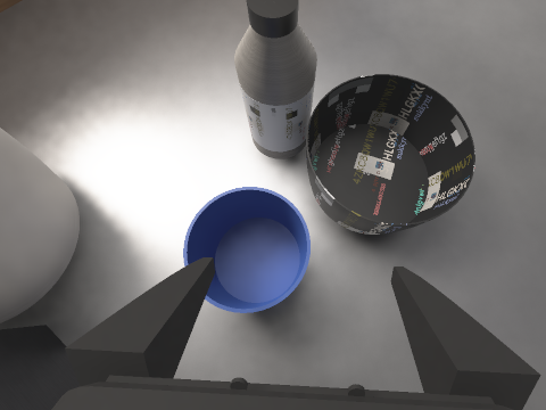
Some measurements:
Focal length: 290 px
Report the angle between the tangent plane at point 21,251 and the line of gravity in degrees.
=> 7 deg
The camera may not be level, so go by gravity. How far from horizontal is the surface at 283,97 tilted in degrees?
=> 89 deg
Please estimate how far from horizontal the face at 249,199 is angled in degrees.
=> 89 deg
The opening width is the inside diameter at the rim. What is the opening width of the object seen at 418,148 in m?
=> 0.13 m
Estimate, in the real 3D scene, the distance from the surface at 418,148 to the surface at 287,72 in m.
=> 0.17 m
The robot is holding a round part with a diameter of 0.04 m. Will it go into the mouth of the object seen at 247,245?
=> yes
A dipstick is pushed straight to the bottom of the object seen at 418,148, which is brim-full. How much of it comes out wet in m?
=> 0.06 m
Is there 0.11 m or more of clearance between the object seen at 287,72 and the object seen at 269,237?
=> no
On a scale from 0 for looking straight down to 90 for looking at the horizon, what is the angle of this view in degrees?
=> 18 deg
